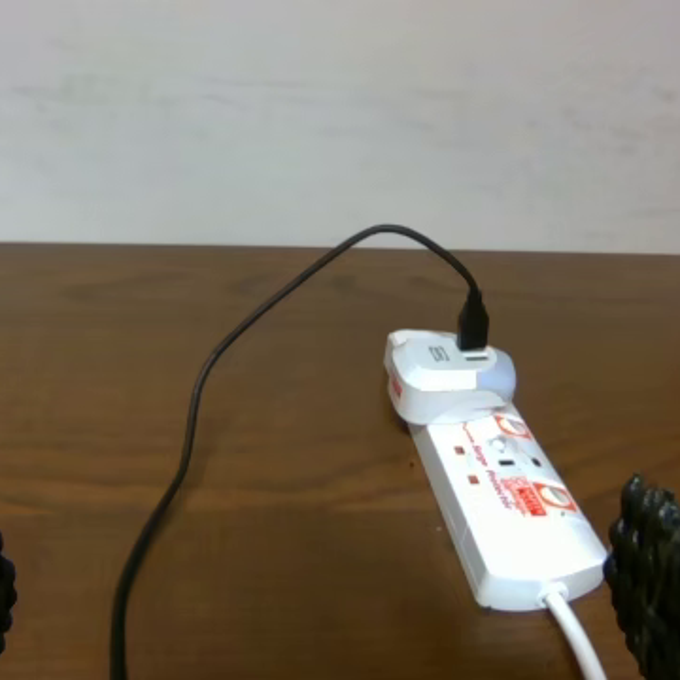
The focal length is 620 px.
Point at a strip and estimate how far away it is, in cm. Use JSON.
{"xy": [499, 493], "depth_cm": 29.8}
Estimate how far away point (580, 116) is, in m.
0.577
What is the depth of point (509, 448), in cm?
32.4
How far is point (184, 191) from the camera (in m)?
0.585
